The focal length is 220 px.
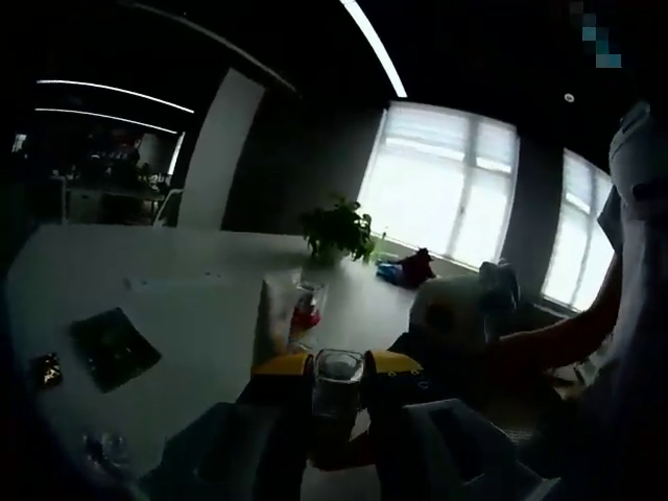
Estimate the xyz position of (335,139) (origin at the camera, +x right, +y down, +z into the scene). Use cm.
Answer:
(-4.6, -152.2, 276.7)

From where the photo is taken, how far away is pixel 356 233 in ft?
3.435

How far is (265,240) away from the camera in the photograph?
1216mm

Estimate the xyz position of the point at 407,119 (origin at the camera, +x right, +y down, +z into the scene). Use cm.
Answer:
(89.6, -170.6, 242.4)

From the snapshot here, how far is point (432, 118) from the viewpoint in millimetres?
2275

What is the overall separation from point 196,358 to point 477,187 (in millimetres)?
2730

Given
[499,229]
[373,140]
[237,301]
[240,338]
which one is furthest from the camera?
[373,140]

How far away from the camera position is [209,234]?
963 mm

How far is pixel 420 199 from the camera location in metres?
2.408

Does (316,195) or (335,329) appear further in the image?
(316,195)

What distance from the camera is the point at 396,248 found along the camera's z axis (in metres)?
2.478

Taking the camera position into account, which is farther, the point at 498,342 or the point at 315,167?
the point at 315,167

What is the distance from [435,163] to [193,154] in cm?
293.2

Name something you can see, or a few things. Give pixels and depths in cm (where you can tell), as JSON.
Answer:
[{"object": "dark leaflet", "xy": [110, 346]}, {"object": "potted plant", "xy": [336, 229], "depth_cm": 103.7}]

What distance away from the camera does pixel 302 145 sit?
297.1 cm

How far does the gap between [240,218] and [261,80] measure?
2.255 metres

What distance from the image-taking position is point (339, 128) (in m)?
2.745

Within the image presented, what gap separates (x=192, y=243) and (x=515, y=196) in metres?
2.878
